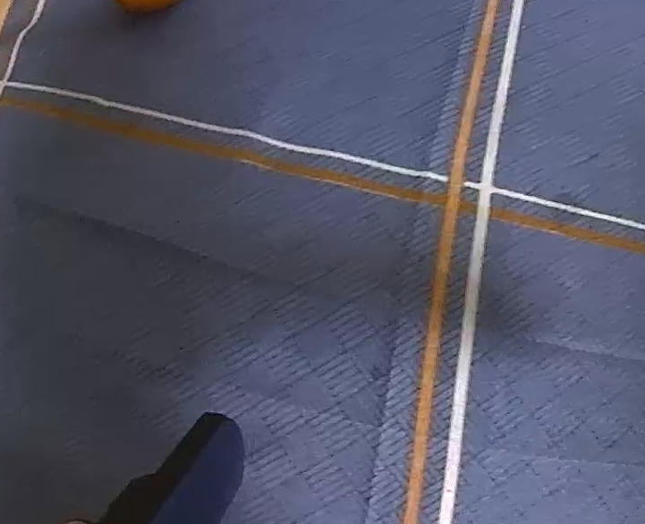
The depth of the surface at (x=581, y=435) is 141 millimeters.
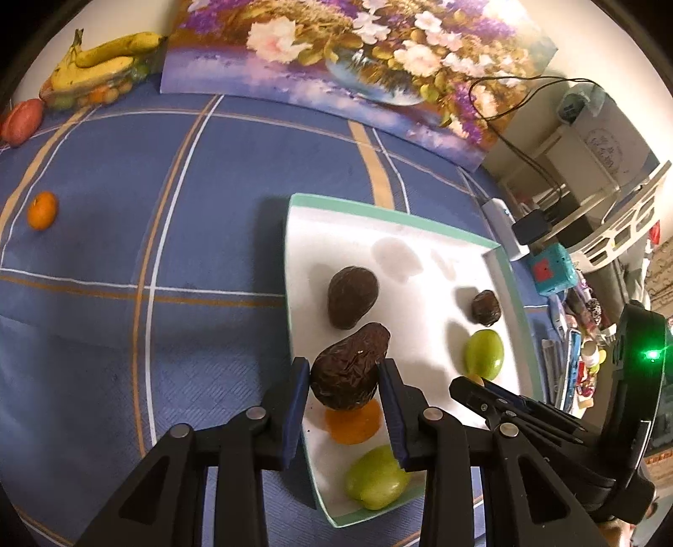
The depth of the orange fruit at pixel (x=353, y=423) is 135 millimeters.
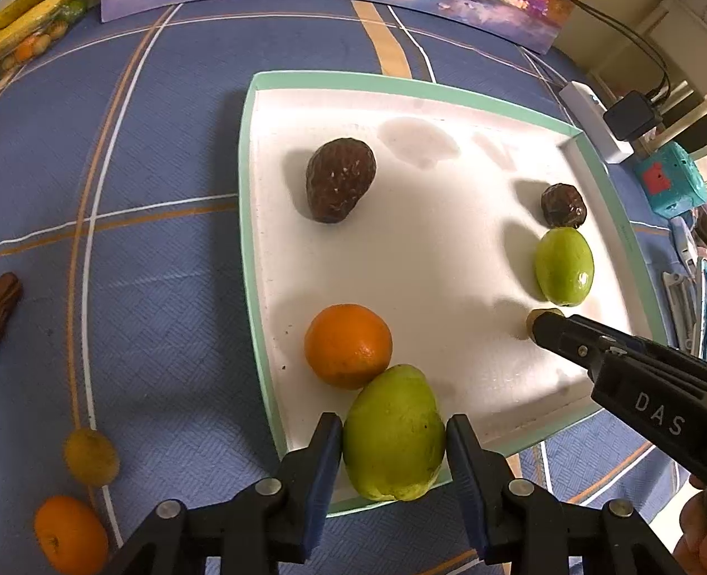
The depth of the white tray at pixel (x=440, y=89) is 209 millimeters.
